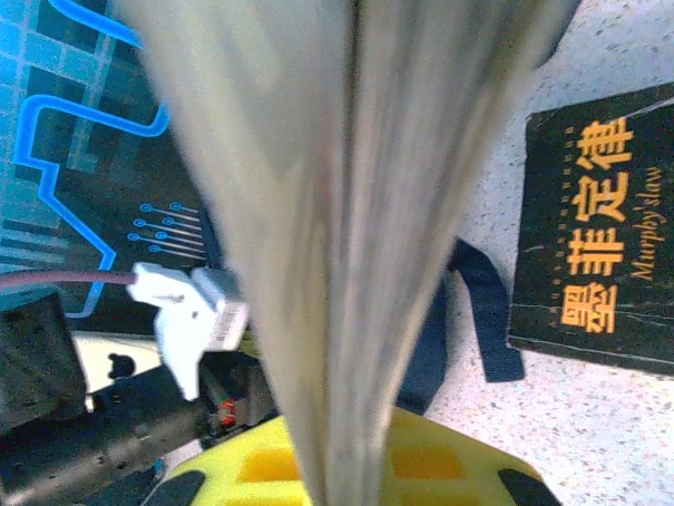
Find the depth of the surface at (601, 110). A rough figure will do. Answer: Around 10 inches.
If I drew a straight line from the surface at (110, 370) to the surface at (539, 334), how long would it be? A rough figure will do. Answer: About 24 inches.
The surface at (110, 370) farther than the surface at (539, 334) by? A rough figure will do. Answer: Roughly 15 inches farther from the camera.
